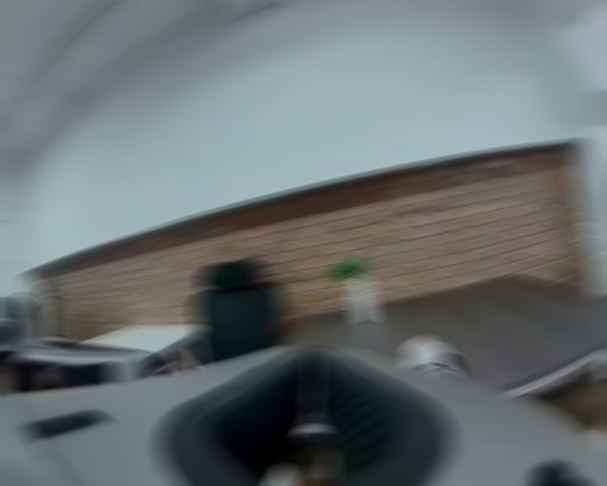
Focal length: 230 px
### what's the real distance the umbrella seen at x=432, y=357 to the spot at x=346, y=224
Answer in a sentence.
The straight-line distance between the umbrella seen at x=432, y=357 and the spot at x=346, y=224 is 86 centimeters.

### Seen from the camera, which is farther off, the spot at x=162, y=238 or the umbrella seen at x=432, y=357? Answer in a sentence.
For the spot at x=162, y=238 versus the umbrella seen at x=432, y=357, the deeper object is the spot at x=162, y=238.

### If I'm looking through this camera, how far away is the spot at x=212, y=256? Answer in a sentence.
The spot at x=212, y=256 sits 146 centimeters from the camera.

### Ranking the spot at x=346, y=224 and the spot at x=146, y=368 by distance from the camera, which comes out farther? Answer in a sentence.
Depth comparison of the spot at x=346, y=224 and the spot at x=146, y=368: the farther is the spot at x=346, y=224.

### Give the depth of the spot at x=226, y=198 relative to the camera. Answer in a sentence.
Relative to the camera, the spot at x=226, y=198 sits at a depth of 128 centimeters.

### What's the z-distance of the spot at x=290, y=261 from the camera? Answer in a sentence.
The estimated depth of the spot at x=290, y=261 from the camera is 133 centimeters.

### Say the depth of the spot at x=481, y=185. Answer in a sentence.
From the lens, the spot at x=481, y=185 is about 107 centimeters away.

